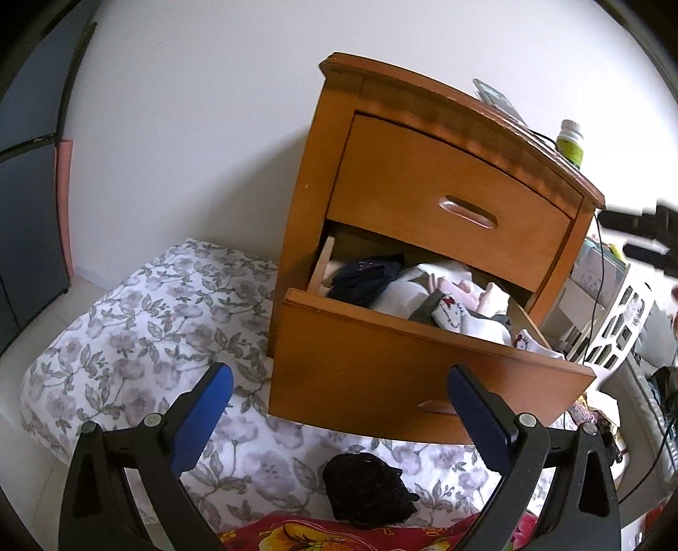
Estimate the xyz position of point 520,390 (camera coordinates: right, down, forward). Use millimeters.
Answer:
(182, 99, 200)

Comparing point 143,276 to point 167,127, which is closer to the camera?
point 143,276

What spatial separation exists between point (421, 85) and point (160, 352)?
0.560 m

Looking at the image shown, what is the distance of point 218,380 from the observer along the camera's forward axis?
0.098 meters

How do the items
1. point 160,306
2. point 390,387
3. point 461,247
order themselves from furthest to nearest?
point 160,306 > point 461,247 > point 390,387

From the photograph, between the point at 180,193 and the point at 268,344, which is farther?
the point at 180,193

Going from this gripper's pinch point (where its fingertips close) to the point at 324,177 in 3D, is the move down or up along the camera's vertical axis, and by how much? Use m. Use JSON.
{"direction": "up", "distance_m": 0.177}

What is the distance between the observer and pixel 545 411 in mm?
219

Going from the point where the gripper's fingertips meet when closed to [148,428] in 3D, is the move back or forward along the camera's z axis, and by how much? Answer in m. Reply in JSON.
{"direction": "back", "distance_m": 0.073}

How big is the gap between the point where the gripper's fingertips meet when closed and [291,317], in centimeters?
5.7

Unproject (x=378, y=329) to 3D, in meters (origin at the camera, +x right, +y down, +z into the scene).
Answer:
(0.028, 0.026, 0.174)

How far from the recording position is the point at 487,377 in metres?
0.191

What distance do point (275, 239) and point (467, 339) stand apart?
0.677 meters

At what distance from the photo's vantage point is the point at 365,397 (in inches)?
8.34

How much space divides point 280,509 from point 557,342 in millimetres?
1208

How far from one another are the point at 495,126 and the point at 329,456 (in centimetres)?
50.1

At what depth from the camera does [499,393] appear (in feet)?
0.663

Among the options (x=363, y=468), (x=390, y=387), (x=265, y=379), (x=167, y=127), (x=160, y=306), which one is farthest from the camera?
(x=167, y=127)

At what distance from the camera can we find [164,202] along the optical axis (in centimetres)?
72.5

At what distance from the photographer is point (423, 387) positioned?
0.200 meters

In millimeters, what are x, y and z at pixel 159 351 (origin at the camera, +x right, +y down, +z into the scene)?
(-321, 108, 379)

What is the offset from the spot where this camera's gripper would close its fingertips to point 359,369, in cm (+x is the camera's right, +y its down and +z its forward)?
(1.6, 2.5, 6.4)

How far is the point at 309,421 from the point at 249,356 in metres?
0.245

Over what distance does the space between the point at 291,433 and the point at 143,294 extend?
1.482ft

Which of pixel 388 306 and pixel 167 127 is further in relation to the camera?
pixel 167 127

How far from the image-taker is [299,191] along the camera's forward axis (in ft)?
1.026

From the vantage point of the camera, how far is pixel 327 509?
0.252 m
